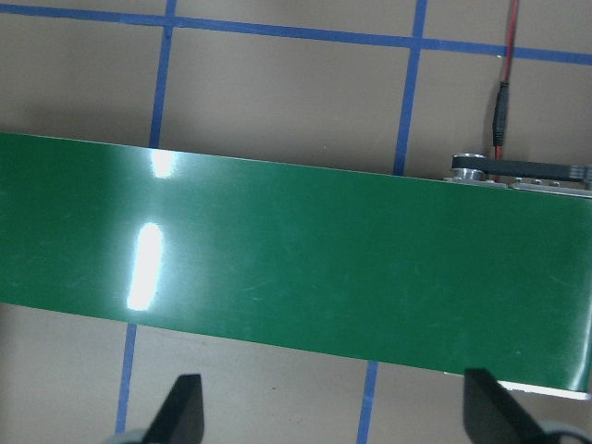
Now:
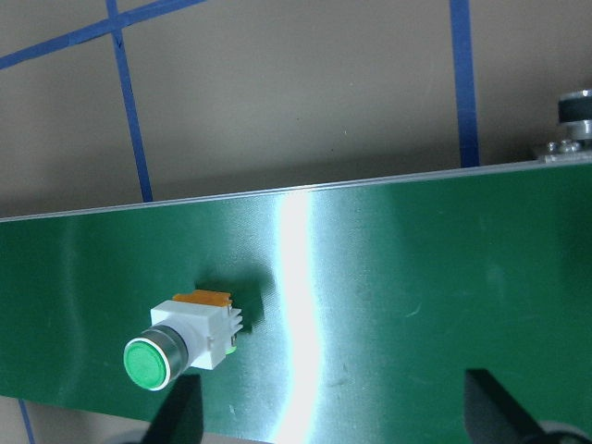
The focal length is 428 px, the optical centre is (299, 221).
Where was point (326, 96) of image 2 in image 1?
[318, 121]
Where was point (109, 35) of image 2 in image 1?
[161, 28]
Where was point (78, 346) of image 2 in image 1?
[72, 253]
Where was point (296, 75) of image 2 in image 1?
[300, 101]
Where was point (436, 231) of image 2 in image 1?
[384, 207]
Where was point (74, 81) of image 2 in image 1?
[113, 49]
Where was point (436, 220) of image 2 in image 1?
[385, 200]
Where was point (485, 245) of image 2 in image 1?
[408, 219]
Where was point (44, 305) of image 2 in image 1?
[48, 214]
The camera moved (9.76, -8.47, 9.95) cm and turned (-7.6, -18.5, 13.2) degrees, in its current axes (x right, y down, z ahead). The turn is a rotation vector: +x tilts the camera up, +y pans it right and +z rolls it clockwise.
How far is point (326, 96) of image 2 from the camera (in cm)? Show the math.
Match in image 1: (318, 121)
Lens distortion: small
Corrected for the turn = (318, 121) rotated by (7.6, 18.5, -13.2) degrees = (433, 32)
Disparity in x = 433 - 326 = 107 px
Pixels from centre = 433 - 299 = 134 px
Depth = (focal length × move right - pixels from centre × move ahead) / disparity = (428 × 9.76 - 134 × 9.95) / 107 = (4177.28 - 1333.3) / 107 = 2843.98 / 107 = 26.6 cm
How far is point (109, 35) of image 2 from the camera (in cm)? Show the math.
Match in image 1: (161, 28)
Lens distortion: small
Corrected for the turn = (161, 28) rotated by (7.6, 18.5, -13.2) degrees = (252, -7)
Disparity in x = 252 - 109 = 143 px
Pixels from centre = 252 - 299 = -47 px
Depth = (focal length × move right - pixels from centre × move ahead) / disparity = (428 × 9.76 - (-47) × 9.95) / 143 = (4177.28 - (-467.65)) / 143 = 4644.93 / 143 = 32.5 cm
